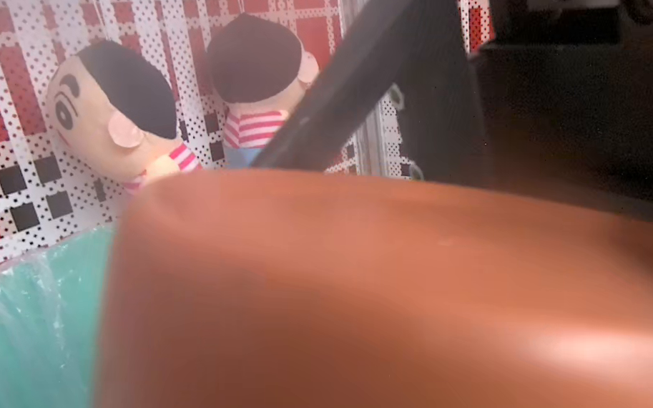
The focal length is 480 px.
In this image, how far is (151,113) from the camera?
1.530 ft

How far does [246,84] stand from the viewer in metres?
0.581

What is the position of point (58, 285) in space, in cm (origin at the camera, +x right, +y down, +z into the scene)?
(-16.0, 4.9, 32.9)

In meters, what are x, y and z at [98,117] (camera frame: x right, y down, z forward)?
(-0.178, -0.064, 0.434)

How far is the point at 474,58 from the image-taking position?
0.110 meters

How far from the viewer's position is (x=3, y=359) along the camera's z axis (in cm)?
29.5

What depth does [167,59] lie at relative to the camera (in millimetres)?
594

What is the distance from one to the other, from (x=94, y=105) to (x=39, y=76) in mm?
108

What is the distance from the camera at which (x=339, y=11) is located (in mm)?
799

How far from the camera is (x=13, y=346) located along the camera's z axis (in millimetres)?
300

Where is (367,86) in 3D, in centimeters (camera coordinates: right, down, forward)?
(0.9, -2.1, 9.6)

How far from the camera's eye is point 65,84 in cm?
44.3

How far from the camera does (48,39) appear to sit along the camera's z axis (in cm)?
50.4
